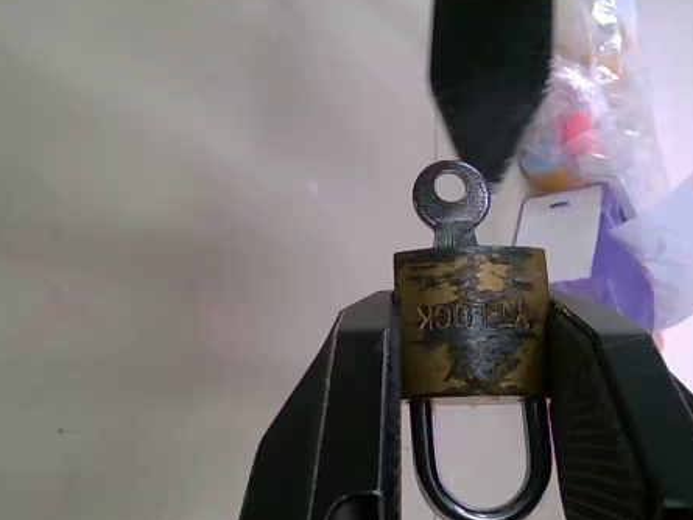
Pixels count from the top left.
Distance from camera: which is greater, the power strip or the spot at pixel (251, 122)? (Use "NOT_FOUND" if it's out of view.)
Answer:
NOT_FOUND
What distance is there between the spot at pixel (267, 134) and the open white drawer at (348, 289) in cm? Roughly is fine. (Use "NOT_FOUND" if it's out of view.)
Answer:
NOT_FOUND
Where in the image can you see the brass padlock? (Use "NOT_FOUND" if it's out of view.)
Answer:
(469, 323)
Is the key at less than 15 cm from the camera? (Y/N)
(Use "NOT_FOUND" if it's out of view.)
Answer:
Y.
